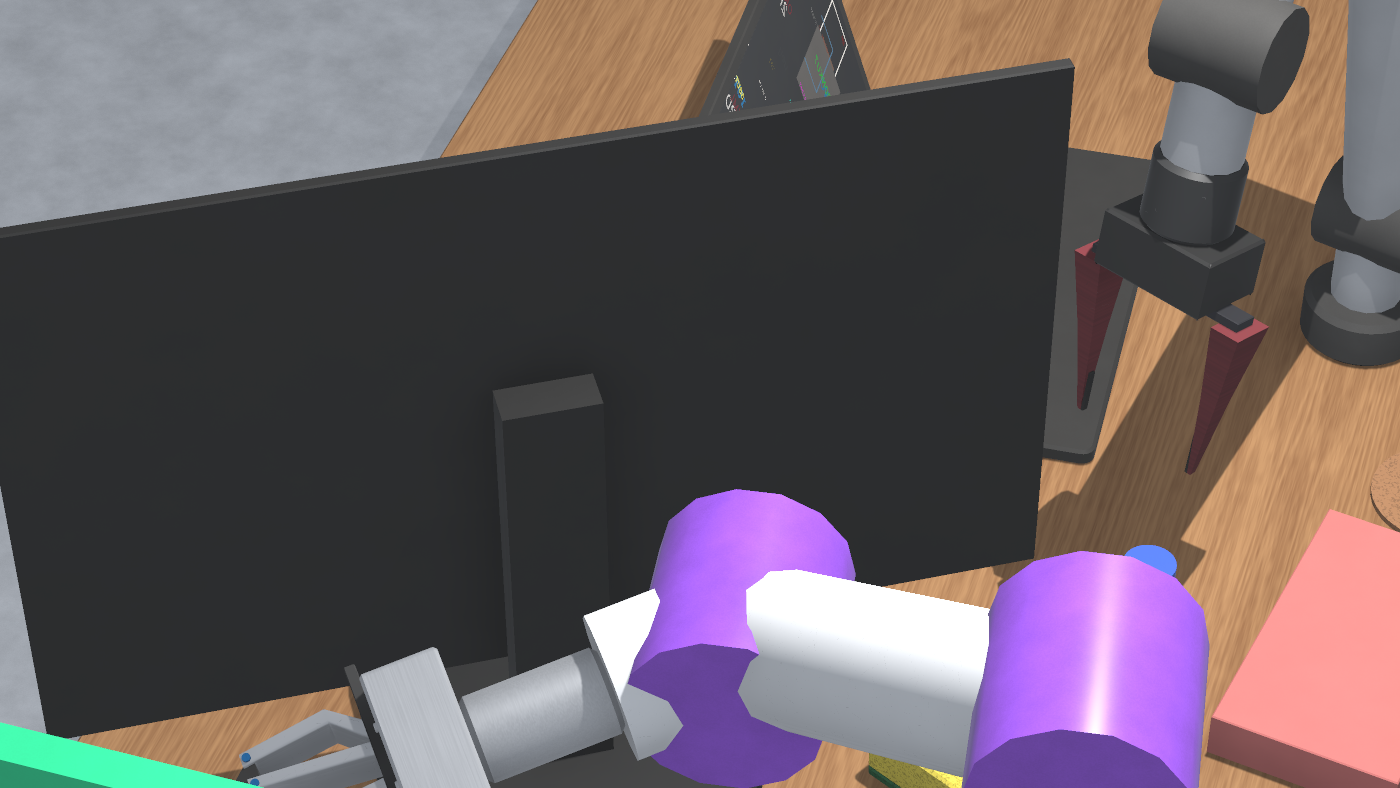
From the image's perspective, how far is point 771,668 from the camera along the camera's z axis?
5.471 ft

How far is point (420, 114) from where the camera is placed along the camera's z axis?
3.683m

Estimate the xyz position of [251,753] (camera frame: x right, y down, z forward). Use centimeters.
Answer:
(-22.3, 17.8, 172.9)

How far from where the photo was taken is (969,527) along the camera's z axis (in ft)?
6.640

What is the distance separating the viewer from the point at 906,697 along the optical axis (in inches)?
62.57

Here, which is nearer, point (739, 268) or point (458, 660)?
point (739, 268)

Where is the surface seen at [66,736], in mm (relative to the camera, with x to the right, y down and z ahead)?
(-355, 192, 1949)

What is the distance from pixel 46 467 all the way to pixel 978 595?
2.002 feet

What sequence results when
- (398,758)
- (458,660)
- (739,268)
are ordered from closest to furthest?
1. (398,758)
2. (739,268)
3. (458,660)

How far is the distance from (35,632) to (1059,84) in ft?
2.052

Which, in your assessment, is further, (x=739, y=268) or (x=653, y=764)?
(x=653, y=764)

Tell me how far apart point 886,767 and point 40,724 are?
4.020 feet

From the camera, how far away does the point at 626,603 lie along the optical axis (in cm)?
173.5

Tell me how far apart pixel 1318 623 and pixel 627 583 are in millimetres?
421

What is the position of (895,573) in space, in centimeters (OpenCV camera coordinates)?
(11.4, 10.5, 203.3)

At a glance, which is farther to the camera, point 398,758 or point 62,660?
point 62,660

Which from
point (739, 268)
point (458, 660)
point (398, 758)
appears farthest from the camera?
point (458, 660)

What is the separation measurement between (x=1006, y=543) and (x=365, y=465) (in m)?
0.400

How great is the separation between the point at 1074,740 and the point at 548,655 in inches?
21.36

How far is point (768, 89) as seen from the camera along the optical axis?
7.481ft

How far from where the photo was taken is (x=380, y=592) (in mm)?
1938

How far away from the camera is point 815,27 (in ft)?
7.780

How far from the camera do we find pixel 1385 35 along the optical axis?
209.7 cm
